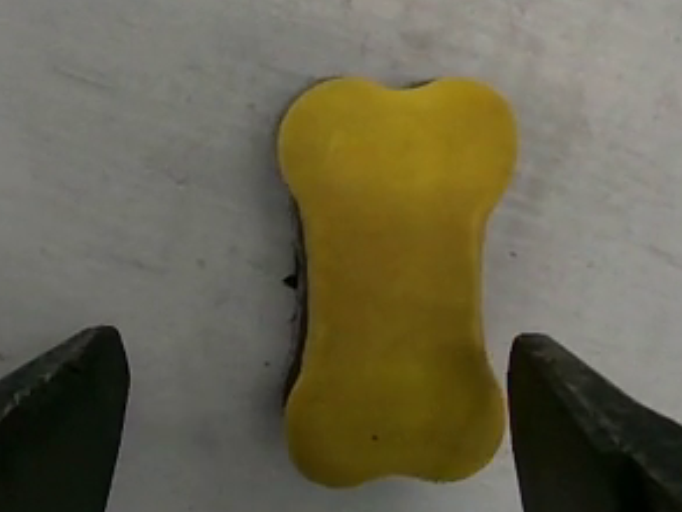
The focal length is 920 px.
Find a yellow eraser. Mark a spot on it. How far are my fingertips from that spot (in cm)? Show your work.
Where the fingertips would meet: pixel (312, 351), depth ≈ 14.9 cm
Yellow eraser: pixel (396, 175), depth ≈ 15.1 cm
Forward = object depth - fingertip depth = 15.1 - 14.9 = 0.2 cm
Right of the fingertips ≈ 1.4 cm
Down from the fingertips ≈ -2.9 cm
Total distance = √(forward² + right² + down²) = √(0.2² + 1.4² + (-2.9)²) = 3.2 cm
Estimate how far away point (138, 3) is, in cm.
16.0
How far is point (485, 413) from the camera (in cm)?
16.3
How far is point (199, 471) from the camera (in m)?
0.179
